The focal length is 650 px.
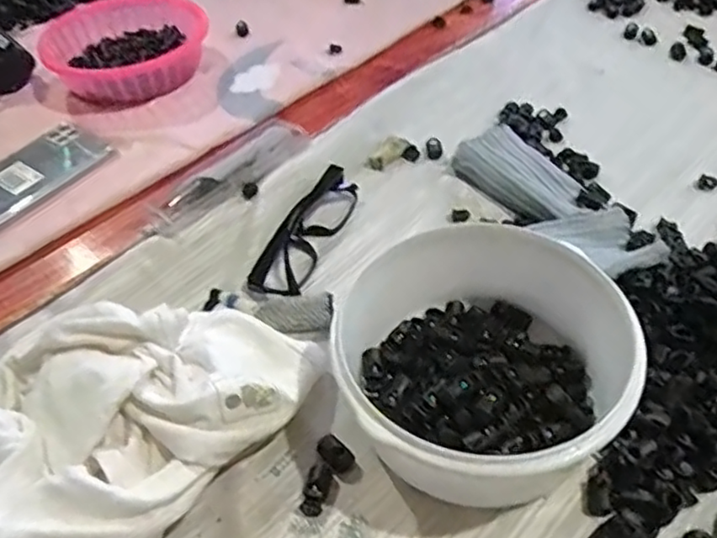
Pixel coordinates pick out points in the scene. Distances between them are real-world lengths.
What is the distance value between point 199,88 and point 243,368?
42.0 centimetres

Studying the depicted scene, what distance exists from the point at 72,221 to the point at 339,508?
0.356 meters

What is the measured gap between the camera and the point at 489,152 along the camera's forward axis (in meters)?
0.537

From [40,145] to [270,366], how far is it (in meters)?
0.394

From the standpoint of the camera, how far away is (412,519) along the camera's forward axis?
355 mm

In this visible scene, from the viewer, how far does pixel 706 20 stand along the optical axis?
70.5cm

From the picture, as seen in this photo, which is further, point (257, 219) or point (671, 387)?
point (257, 219)

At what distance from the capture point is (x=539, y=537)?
0.343 meters

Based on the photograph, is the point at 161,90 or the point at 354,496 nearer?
the point at 354,496

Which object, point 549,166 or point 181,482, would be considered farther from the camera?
point 549,166

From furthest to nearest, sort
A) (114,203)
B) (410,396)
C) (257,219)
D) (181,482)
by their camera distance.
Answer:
(114,203) → (257,219) → (410,396) → (181,482)

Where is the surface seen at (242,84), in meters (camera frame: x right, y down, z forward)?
(-0.125, -0.199, 0.698)

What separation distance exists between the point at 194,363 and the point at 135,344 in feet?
0.122

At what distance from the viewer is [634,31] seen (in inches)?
27.45

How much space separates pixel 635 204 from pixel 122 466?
16.16 inches

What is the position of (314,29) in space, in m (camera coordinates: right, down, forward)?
(-0.051, -0.280, 0.755)

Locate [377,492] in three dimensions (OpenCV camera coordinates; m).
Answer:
(0.011, 0.127, 0.367)

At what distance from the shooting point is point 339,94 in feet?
2.197

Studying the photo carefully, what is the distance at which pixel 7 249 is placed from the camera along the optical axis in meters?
0.540

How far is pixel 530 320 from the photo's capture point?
432mm

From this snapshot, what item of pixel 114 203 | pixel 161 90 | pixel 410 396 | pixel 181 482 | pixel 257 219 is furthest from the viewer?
pixel 161 90

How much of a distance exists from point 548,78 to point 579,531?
45.0 cm

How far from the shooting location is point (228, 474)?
38.1 centimetres
